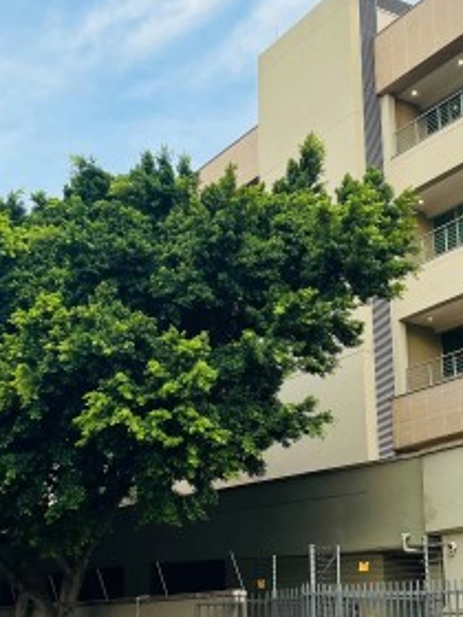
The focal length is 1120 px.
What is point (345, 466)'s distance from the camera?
87.4 ft

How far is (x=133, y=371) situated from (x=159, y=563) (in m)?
13.5

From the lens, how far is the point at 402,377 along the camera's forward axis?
93.3 ft

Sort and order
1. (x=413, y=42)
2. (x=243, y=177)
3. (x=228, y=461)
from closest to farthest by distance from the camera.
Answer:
(x=228, y=461), (x=413, y=42), (x=243, y=177)

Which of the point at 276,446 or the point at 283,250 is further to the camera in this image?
the point at 276,446

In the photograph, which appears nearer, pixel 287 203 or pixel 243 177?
pixel 287 203

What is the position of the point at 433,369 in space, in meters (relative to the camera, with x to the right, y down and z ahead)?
(5.10, 1.54, 28.39)

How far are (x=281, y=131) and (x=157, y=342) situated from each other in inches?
623

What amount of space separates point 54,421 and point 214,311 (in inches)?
145

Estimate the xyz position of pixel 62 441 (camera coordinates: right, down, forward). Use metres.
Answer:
(-2.99, 2.36, 19.66)

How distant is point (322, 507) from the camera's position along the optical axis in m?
26.1

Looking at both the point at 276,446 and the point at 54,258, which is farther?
the point at 276,446

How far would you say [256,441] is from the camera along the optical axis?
1996 cm

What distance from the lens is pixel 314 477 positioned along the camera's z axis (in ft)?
87.4

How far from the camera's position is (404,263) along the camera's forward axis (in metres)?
22.2

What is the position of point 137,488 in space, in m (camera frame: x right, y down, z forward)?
(-1.65, 3.16, 19.56)

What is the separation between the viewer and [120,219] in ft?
68.0

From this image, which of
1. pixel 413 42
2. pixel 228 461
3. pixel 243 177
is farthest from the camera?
pixel 243 177

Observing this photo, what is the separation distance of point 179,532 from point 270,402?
9.96 m

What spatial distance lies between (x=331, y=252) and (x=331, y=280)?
0.75m

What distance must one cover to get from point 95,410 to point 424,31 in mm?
15700

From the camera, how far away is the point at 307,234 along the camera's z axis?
21.0m

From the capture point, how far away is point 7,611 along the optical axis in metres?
32.2
